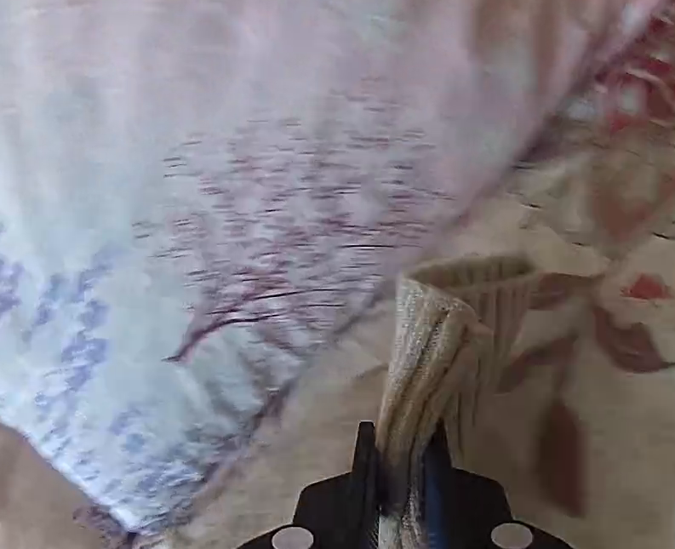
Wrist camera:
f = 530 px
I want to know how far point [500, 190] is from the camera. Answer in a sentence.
Point [500, 190] appears at a camera distance of 8.3 in.
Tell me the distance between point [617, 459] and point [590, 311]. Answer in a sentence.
The distance from point [617, 459] to point [590, 311] is 2.0 in.
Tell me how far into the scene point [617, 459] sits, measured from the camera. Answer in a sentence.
Point [617, 459] lies at roughly 4.7 in from the camera.
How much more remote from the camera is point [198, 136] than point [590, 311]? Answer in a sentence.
With point [590, 311] set to zero depth, point [198, 136] sits at 1.2 in.
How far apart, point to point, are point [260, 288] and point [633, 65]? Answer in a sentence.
Measured in 3D, the distance from point [260, 288] to point [633, 65] is 6.9 in.
